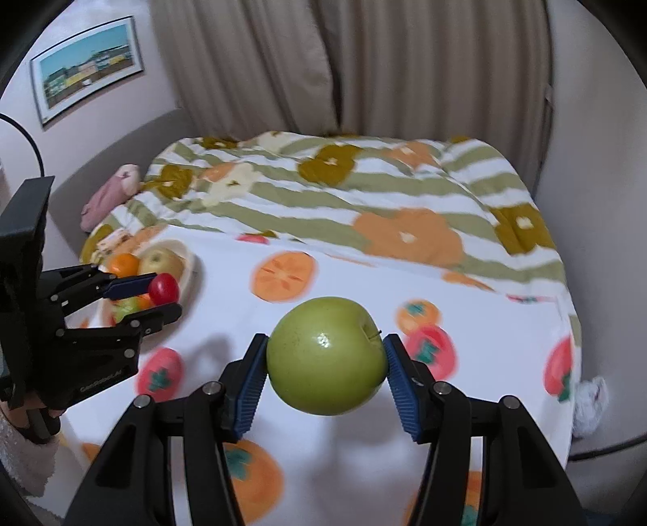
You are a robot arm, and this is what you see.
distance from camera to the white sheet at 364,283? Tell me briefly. Around 286 mm.
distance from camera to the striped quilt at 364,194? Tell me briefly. Around 710 mm.
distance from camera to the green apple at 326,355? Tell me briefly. Around 90 mm.
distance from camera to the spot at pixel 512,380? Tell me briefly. Around 177 mm.
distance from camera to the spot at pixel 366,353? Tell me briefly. Around 91 mm.
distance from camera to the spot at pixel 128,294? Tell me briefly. Around 167 mm.
